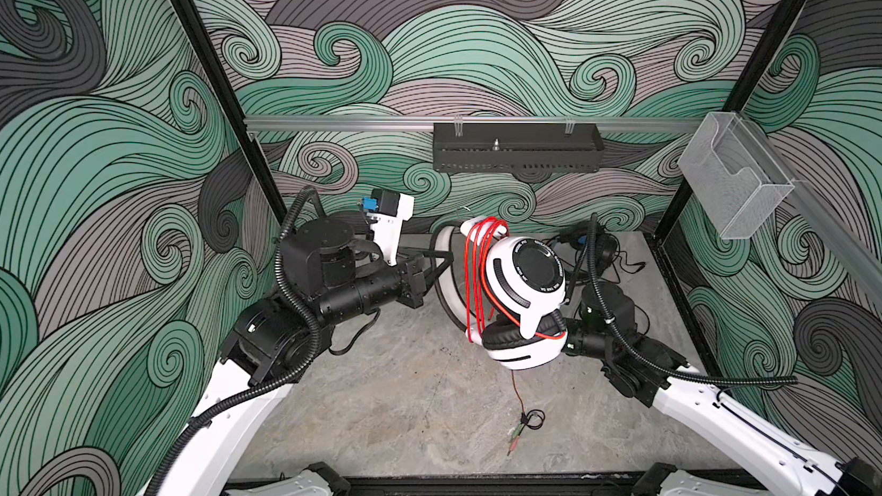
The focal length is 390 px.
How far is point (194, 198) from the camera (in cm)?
83.1
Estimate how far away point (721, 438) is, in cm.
46.4
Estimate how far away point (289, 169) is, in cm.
110.5
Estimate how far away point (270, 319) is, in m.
0.391
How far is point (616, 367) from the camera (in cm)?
54.5
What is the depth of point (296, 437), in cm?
84.3
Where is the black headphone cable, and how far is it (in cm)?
(642, 265), 117.6 cm
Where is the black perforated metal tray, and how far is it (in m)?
(539, 148), 0.989 m
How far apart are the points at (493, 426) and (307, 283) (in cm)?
62.4
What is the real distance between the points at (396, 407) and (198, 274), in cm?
52.6
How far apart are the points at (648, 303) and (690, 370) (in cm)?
61.9
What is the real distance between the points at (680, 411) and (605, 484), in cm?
35.2
